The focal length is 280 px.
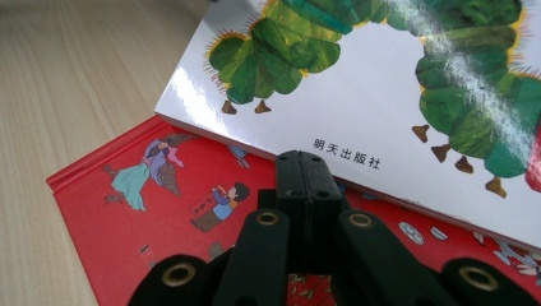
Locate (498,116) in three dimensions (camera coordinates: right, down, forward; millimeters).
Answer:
(84, -13, 102)

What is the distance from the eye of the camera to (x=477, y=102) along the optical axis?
0.341ft

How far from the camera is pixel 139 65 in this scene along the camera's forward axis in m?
0.172

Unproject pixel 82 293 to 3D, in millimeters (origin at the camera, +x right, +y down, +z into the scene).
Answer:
(-72, 54, 105)

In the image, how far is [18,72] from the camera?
0.564 ft

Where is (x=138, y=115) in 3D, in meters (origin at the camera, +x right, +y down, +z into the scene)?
(-0.072, -0.020, 0.151)

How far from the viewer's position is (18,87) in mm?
165

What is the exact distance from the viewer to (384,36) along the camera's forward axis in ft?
0.381

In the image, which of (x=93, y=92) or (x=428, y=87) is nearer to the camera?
(x=428, y=87)

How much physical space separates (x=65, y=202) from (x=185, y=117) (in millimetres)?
62

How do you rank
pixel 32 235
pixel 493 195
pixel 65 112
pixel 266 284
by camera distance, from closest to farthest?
pixel 266 284, pixel 493 195, pixel 32 235, pixel 65 112

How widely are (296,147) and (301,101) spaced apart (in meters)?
0.020

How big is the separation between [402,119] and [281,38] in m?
0.061

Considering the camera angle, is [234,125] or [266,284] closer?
[266,284]

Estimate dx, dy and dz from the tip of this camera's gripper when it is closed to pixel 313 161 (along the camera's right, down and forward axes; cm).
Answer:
(0.5, -0.4, -2.5)

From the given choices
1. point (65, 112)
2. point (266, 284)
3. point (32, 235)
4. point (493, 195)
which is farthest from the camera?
point (65, 112)

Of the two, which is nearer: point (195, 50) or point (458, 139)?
point (458, 139)

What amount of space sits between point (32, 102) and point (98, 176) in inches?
3.21

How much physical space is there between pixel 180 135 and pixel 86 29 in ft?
0.432

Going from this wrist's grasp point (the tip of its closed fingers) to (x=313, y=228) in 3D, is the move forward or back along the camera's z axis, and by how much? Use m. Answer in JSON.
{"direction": "back", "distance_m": 0.041}

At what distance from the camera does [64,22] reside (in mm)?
198

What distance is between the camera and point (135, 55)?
176 mm

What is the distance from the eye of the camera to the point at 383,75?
0.367 feet

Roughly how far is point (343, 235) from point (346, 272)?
0.035 feet

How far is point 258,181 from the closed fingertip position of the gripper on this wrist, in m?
0.016

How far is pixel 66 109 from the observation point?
0.508ft

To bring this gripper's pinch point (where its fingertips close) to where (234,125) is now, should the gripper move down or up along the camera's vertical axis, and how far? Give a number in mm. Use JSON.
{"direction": "up", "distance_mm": 18}
